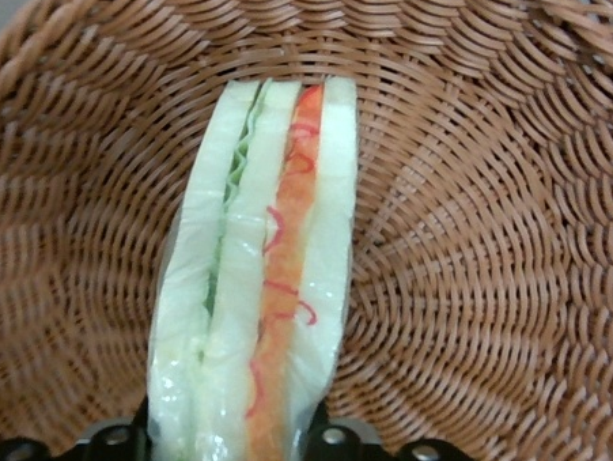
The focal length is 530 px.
Taking depth into account, what's the distance between the basket at (495, 234) and the sandwich at (265, 261)? Answer in millimetres.
~114 mm
Is the spot at pixel (354, 381) nearer the camera than the sandwich at (265, 261), or is it the reverse?
the sandwich at (265, 261)
Can you see whether the spot at pixel (302, 10) or the spot at pixel (154, 294) is farther from the camera?
the spot at pixel (154, 294)
what depth is the basket at (495, 234) at
Answer in millimetres.
~217 mm
what depth is the spot at pixel (364, 18) at
Answer in millimetres.
~194 mm
Is the spot at pixel (269, 378) farther from the camera than the spot at pixel (65, 332), or is it the other way around?
the spot at pixel (65, 332)
What's the range from the camera to the spot at pixel (568, 259)? Answer in millimetres.
~223 mm
Judging from the image, how far is the spot at pixel (364, 18) from the spot at pixel (154, 294)? Answer in millimetres.
~140 mm
